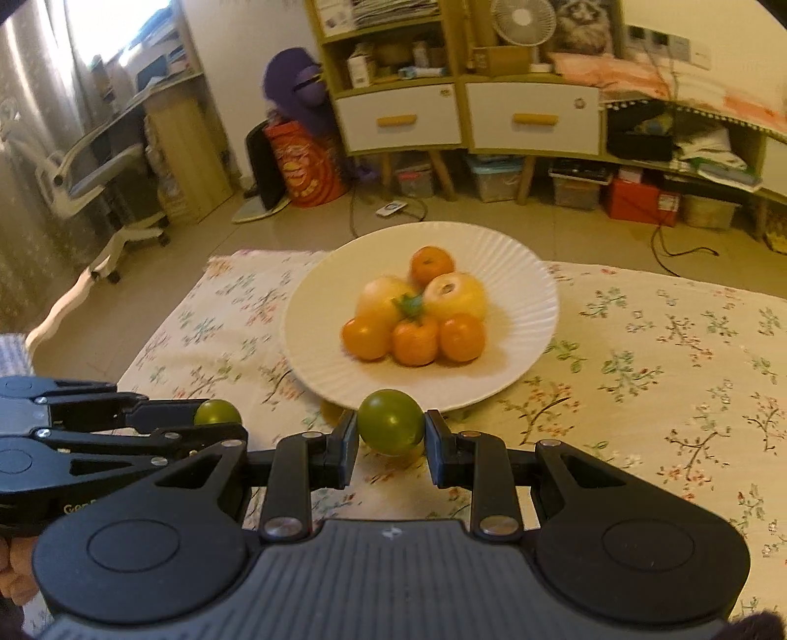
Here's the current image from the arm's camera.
For a grab at the centre of this view, which way should the robot correct to get the floral cloth at pixel (x=662, y=376), left or right?
A. right
B. left

A

Comparing closeness to the camera, which of these claims is a mistake: the orange fruit at pixel (x=463, y=336) is nearer or the green tomato at pixel (x=389, y=416) is nearer?
A. the green tomato is nearer
B. the orange fruit is nearer

B

Gust hitting the floral cloth at pixel (x=662, y=376) on its centre-facing side: would it move right or left in the photo?
A. right
B. left

A

